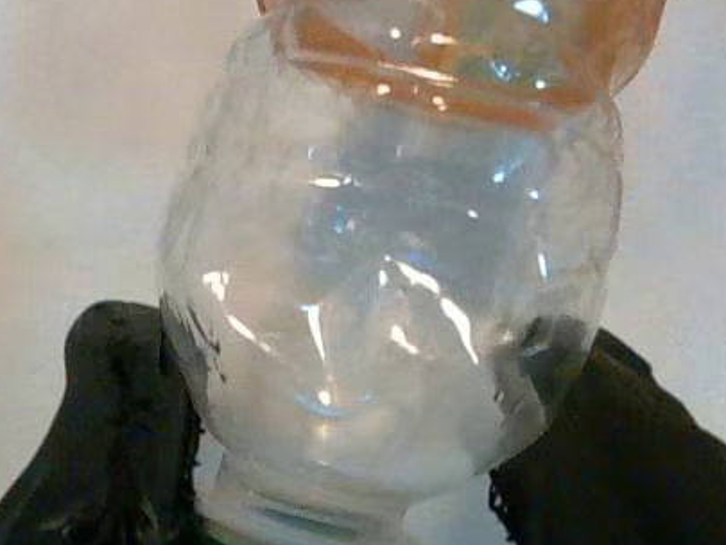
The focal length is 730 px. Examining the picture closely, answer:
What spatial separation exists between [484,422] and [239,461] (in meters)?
0.025

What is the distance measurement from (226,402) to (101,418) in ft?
0.042

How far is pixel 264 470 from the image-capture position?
7.4cm

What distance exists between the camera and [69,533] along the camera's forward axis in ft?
0.190

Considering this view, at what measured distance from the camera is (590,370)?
77 millimetres

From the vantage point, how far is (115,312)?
0.080 m

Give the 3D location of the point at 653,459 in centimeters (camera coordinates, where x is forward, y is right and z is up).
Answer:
(6.9, 2.7, -1.7)

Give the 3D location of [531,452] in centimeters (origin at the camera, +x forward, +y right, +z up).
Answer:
(8.2, 1.8, -2.0)

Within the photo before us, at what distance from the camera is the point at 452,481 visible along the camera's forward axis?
76mm

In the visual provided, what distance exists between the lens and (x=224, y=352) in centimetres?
7.4

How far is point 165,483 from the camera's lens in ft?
0.223

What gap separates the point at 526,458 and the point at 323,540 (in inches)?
0.99

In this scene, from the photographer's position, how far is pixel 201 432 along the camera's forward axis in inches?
3.01

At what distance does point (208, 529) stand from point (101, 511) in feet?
0.051

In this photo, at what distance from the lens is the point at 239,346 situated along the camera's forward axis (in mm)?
74

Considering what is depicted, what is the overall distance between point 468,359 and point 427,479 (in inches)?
0.51

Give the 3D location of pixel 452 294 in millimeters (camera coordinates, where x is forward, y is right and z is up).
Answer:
(74, 9, -2)
